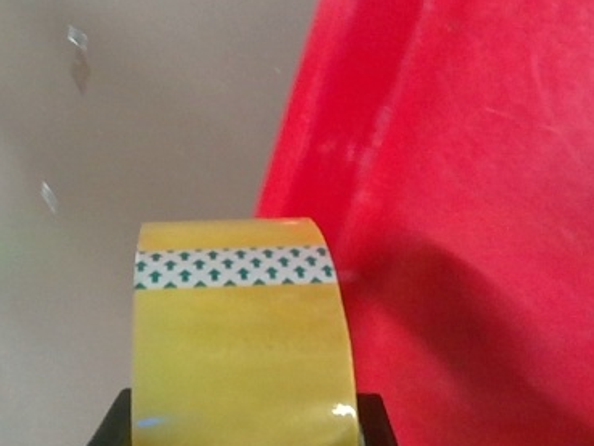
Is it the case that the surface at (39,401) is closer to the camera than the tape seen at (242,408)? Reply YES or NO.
NO.
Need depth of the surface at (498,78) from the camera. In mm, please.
Approximately 203 mm.
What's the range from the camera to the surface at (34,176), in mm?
Maybe 520 mm.
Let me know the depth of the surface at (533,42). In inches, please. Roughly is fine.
Its depth is about 8 in.
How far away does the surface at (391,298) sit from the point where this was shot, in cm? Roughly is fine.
Somewhere near 24 cm.
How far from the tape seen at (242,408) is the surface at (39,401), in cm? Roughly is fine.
Straight line: 47 cm.
